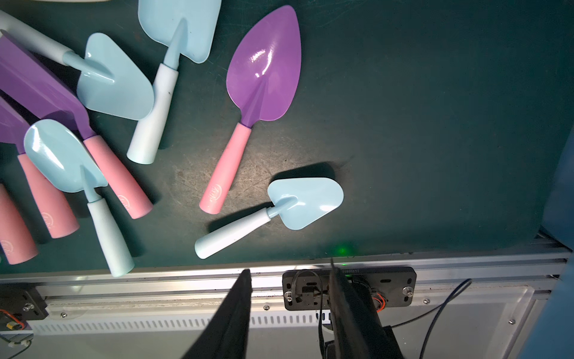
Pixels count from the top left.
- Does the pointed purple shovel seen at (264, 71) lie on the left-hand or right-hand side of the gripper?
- The answer is left.
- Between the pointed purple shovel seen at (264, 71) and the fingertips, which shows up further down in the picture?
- The fingertips are further down in the picture.
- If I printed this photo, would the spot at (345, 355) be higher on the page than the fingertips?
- No.
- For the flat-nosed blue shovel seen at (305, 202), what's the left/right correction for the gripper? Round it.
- Should be 2 cm to the right.
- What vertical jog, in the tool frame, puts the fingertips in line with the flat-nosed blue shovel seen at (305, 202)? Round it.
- Go 6 cm down.
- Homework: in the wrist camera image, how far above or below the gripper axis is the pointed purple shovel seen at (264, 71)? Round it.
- A correction of 8 cm up.
